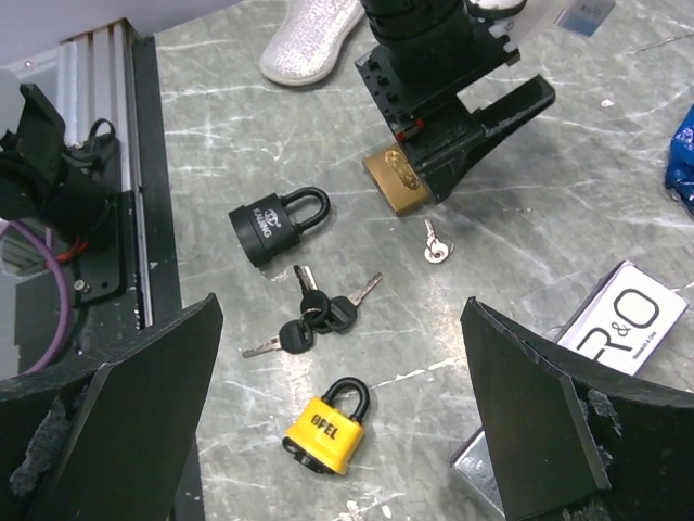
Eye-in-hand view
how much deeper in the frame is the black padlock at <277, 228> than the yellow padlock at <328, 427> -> 2.9 in
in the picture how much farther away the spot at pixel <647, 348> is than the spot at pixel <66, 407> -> 7.9 in
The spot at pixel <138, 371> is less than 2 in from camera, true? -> nope
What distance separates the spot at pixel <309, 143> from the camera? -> 17.1 in
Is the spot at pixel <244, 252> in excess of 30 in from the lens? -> nope
